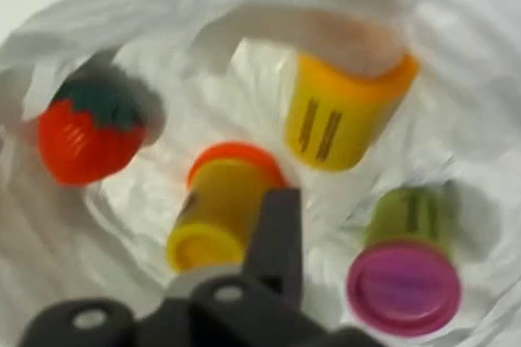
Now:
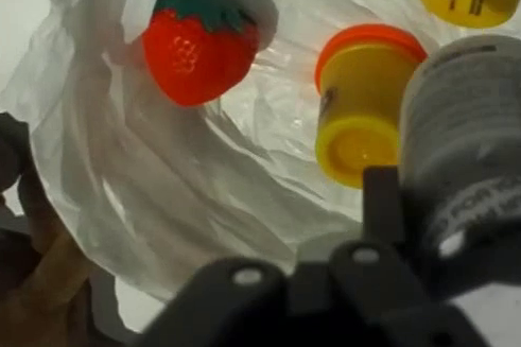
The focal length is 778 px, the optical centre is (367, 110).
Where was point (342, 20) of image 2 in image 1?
[220, 134]
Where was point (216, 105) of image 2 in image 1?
[96, 185]
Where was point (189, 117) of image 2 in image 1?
[68, 192]
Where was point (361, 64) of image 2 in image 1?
[223, 178]
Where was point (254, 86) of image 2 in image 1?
[133, 175]
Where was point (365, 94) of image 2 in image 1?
[220, 206]
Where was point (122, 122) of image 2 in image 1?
[4, 185]
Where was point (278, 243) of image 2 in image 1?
hidden
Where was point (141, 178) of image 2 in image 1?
[9, 239]
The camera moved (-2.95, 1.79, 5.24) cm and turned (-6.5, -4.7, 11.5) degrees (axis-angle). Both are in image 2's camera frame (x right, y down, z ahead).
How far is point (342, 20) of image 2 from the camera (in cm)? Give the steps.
In image 1: (220, 134)
Lens distortion: small
Without the rotation = (220, 134) rotated by (6.5, 4.7, -11.5) degrees = (284, 69)
Parallax in x = 284 - 342 = -58 px
Pixels from centre = 284 - 367 = -83 px
Depth = (focal length · move right - pixels from centre · move ahead) / parallax = (778 · (-2.95) - (-83) · 5.24) / (-58) = (-2295.1 - (-434.92)) / (-58) = -1860.18 / (-58) = 32.1 cm
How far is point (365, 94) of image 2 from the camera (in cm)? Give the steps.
In image 1: (220, 206)
Lens distortion: small
Without the rotation = (220, 206) rotated by (6.5, 4.7, -11.5) degrees = (299, 138)
Parallax in x = 299 - 365 = -66 px
Pixels from centre = 299 - 367 = -68 px
Depth = (focal length · move right - pixels from centre · move ahead) / parallax = (778 · (-2.95) - (-68) · 5.24) / (-66) = (-2295.1 - (-356.32)) / (-66) = -1938.78 / (-66) = 29.4 cm
